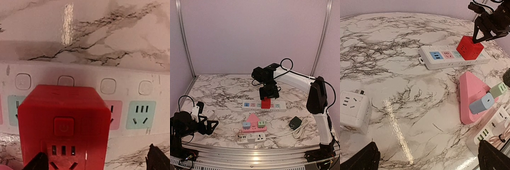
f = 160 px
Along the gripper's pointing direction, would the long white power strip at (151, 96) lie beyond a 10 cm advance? no
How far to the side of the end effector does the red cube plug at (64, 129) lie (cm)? left: 1.8
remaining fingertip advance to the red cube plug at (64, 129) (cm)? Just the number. 0.7
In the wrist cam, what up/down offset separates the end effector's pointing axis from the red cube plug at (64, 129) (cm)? up: 2.1
